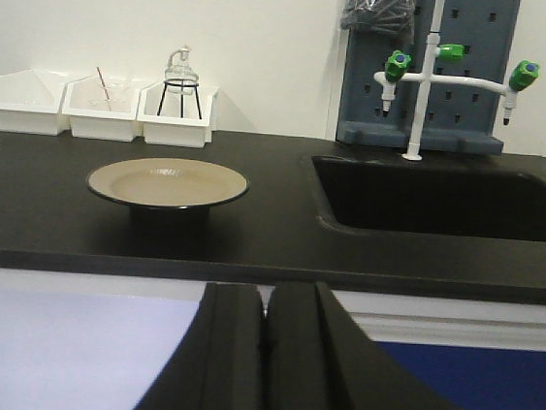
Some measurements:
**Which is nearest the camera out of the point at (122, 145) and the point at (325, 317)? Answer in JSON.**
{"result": "point at (325, 317)"}

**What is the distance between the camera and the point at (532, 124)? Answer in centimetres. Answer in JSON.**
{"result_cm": 130.4}

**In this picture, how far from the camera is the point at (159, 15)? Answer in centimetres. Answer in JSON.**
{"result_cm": 117.4}

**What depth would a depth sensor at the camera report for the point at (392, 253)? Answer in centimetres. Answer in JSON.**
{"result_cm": 64.1}

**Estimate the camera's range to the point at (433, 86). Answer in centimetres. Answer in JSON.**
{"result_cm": 122.1}

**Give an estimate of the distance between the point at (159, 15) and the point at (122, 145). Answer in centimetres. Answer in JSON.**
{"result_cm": 37.2}

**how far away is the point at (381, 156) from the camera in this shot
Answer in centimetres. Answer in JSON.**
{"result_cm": 113.2}

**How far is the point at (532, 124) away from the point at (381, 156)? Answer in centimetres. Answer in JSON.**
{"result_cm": 48.4}

